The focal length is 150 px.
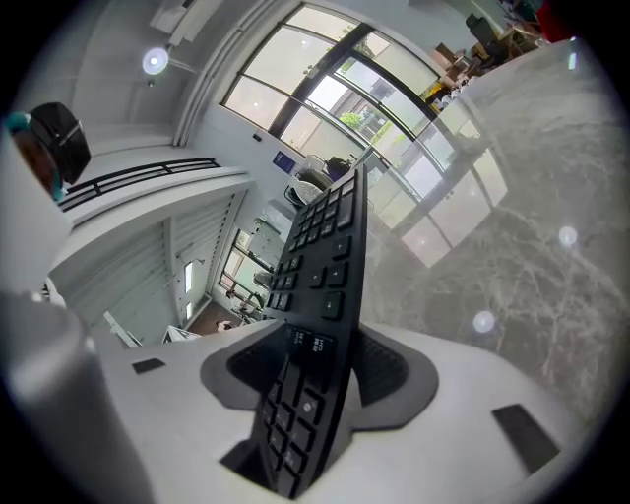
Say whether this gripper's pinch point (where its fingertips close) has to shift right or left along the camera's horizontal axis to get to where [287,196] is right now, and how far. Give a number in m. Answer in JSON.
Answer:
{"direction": "left", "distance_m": 0.578}

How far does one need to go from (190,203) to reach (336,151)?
2.805 meters

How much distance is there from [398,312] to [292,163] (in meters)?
3.265

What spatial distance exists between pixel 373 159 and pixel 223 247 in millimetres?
4574

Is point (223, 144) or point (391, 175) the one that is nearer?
point (391, 175)

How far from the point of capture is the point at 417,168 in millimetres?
266

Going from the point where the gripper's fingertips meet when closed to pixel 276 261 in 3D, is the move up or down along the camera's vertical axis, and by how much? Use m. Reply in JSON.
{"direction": "down", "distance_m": 0.263}

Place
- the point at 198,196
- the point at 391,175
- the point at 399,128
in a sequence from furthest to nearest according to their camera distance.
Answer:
the point at 399,128 → the point at 198,196 → the point at 391,175

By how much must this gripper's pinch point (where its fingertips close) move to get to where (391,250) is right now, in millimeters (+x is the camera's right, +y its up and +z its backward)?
(109, 50, -85)

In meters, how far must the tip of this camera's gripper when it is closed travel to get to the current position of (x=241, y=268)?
5.490

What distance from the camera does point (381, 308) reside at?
0.142 m

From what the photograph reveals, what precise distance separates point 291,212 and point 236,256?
2.800 m

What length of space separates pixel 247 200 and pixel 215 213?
0.827 meters

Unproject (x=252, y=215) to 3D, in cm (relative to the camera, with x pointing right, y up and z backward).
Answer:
(-160.2, 83.2, -351.2)

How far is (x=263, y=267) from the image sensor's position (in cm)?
464.8

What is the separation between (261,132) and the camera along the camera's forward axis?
2.575 meters

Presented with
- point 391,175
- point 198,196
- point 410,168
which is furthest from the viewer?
point 198,196

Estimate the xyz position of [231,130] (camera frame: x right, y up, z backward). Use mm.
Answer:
(-1930, 2689, -2592)

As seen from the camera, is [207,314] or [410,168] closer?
[410,168]

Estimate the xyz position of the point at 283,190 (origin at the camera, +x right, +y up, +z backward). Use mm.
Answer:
(-707, 1258, -3078)

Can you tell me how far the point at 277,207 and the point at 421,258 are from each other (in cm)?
318.1

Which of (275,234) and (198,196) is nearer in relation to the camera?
(198,196)

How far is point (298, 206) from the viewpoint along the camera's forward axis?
289.0 cm

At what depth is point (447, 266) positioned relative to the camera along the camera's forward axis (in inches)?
4.10

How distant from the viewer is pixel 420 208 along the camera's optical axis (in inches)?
7.34

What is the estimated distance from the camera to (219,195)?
2.299m

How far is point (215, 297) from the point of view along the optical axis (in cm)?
535.9
